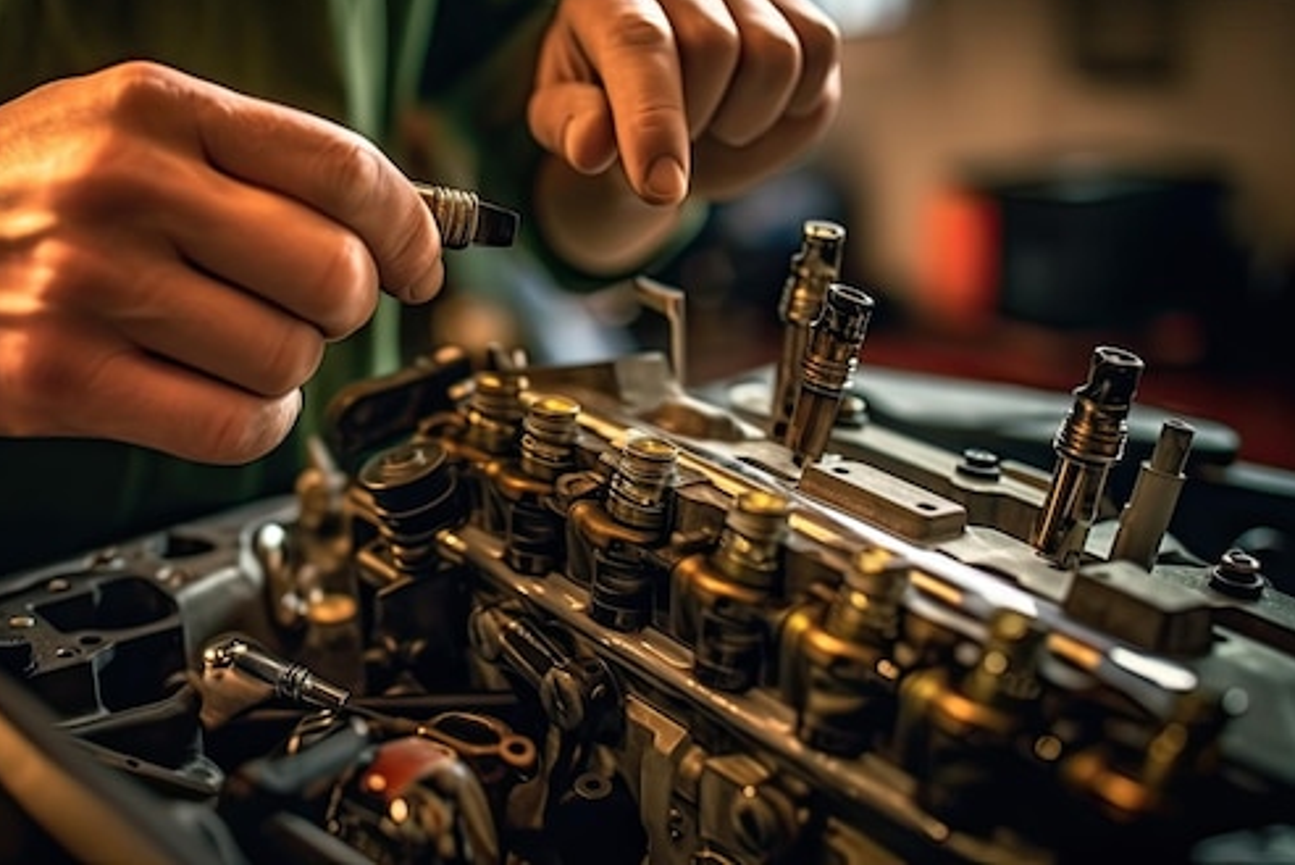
Prompt: How far from the camera would you say the small metal part held in fingers located at (468,219) is?
[A] 349mm
[B] 594mm
Response: [B]

Prompt: The small metal part held in fingers located at (468,219) — how wide is it in reality?
Response: 18mm

